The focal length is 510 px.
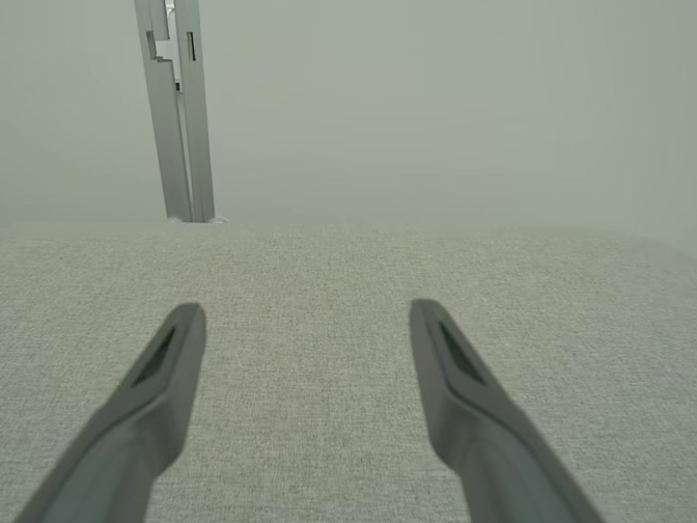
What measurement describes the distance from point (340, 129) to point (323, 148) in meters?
0.037

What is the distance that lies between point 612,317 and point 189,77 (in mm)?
581

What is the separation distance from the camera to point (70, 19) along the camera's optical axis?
0.630 meters

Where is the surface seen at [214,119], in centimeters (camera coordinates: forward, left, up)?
(71.1, 18.9, 19.9)

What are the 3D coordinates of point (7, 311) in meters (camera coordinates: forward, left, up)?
(0.309, 0.222, -0.033)

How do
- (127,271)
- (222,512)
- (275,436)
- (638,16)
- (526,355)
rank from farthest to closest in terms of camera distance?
(638,16) → (127,271) → (526,355) → (275,436) → (222,512)

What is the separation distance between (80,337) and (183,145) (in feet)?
1.610

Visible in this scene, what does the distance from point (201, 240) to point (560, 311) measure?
280 millimetres

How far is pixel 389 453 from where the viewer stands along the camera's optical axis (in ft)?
0.796

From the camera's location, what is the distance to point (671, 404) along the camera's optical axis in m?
0.294

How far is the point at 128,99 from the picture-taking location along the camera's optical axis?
68.5cm

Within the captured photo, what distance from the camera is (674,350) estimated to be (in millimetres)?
338

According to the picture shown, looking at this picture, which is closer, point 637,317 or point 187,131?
point 637,317

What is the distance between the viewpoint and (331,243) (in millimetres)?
442

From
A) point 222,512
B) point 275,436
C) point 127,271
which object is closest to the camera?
point 222,512

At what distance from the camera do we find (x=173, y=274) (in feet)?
1.195

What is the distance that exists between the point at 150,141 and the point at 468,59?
44.9 centimetres

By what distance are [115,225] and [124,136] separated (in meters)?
0.314

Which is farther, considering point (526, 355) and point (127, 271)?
point (127, 271)

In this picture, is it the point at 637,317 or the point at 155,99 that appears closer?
the point at 637,317

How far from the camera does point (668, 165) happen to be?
31.15 inches

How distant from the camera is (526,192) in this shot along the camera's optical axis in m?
0.799

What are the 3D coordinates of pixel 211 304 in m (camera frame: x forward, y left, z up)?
(0.333, 0.091, -0.029)
